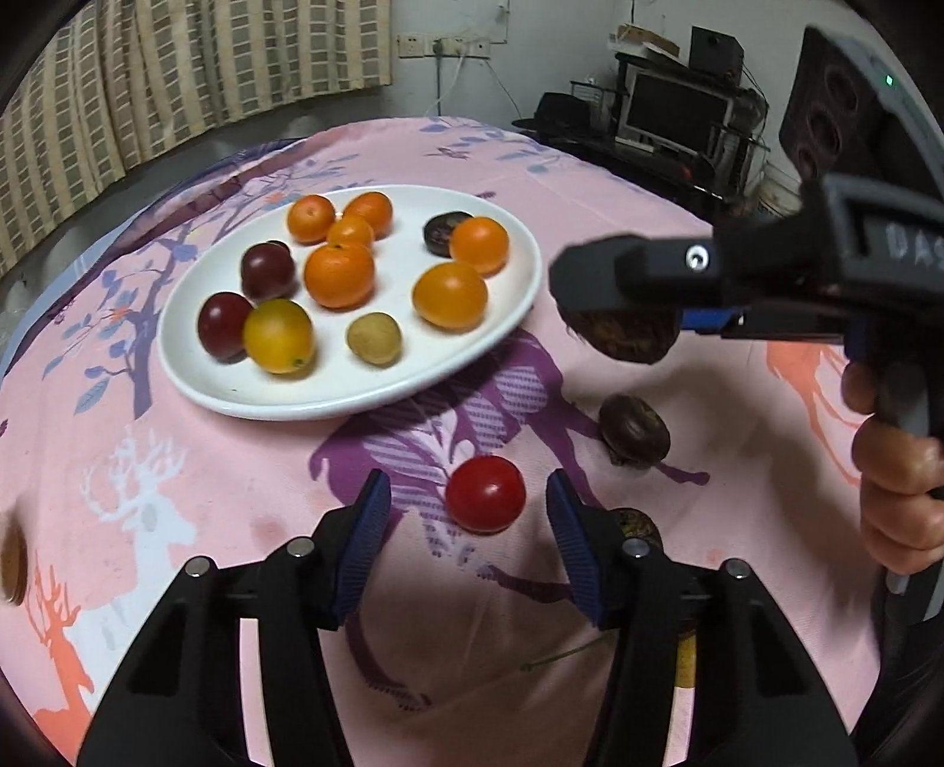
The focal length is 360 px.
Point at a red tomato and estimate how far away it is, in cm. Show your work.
Position in the image: (485, 494)
Endpoints: (456, 524), (515, 465)
Apparent size = √((515 − 456)² + (524 − 465)²) = 83 px
True size ≈ 3.1 cm
Distance = focal length × true size / apparent size = 360 × 3.1 / 83 = 13.4 cm
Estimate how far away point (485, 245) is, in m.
0.215
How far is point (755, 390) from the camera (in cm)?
18.0
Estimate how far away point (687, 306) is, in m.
0.072
